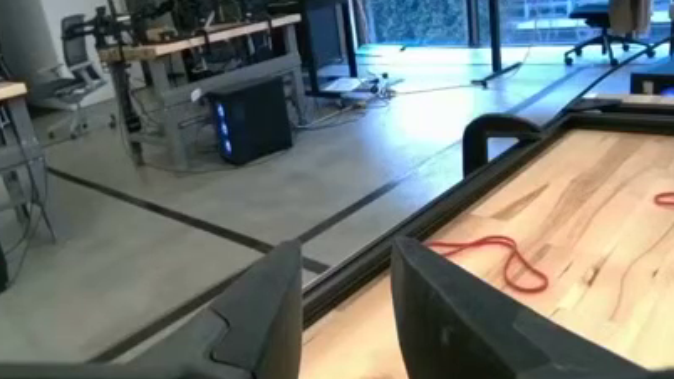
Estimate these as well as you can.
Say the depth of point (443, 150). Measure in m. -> 3.38
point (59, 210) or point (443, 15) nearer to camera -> point (59, 210)
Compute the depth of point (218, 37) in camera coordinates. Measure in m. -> 3.46
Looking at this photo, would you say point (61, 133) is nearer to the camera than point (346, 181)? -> no
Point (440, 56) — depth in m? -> 5.47
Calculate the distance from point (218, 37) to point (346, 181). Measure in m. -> 1.29
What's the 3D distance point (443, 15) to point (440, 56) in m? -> 0.39
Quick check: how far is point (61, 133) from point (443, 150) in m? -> 3.78
